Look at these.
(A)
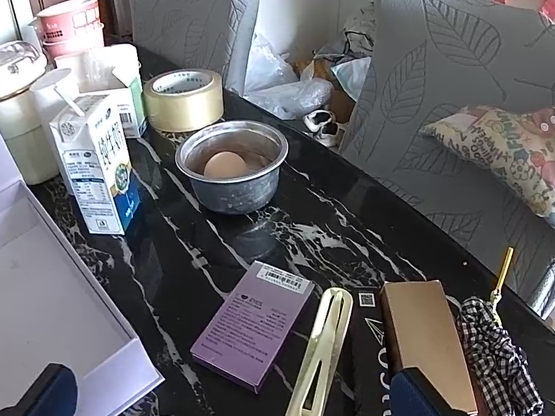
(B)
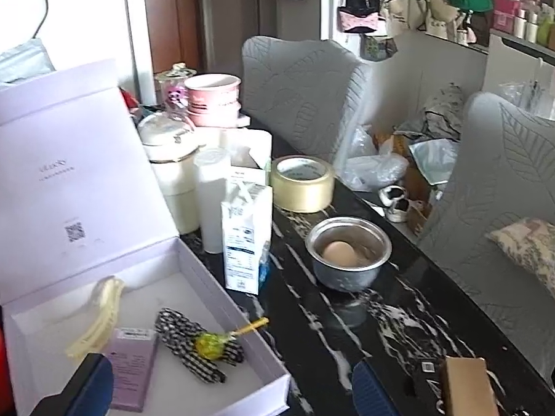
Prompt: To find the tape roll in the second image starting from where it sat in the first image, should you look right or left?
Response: right

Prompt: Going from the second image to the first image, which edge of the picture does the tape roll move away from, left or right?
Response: right

